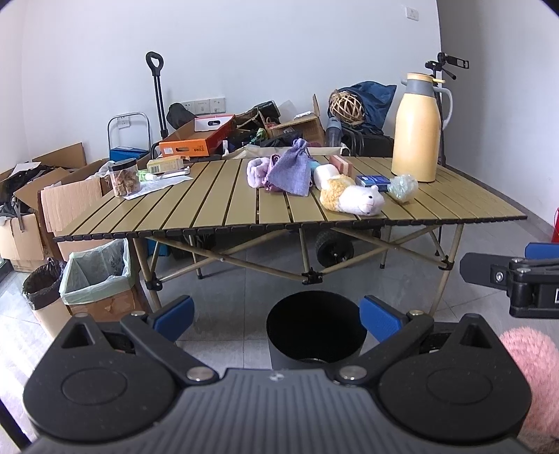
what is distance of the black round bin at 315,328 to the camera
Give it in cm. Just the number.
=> 66.8
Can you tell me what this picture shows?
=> A gripper's black and blue fingers reach toward a cluttered slatted table in a white-walled room, with a black round container on the grey floor beneath it and boxes and bins to the left.
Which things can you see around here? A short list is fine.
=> Slatted table, pale yellow thermos, cardboard boxes, bins, purple cloth, gripper fingers
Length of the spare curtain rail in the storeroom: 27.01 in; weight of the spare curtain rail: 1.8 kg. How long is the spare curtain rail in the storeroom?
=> The spare curtain rail is 27.01 in long.
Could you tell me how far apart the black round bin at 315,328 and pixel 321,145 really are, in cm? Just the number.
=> 74.6
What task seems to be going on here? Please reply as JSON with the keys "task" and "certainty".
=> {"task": "unclear; the gripper is open and empty, facing a cluttered table with a black container on the floor below", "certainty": "low"}
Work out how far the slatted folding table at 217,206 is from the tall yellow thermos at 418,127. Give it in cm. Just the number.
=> 56.3
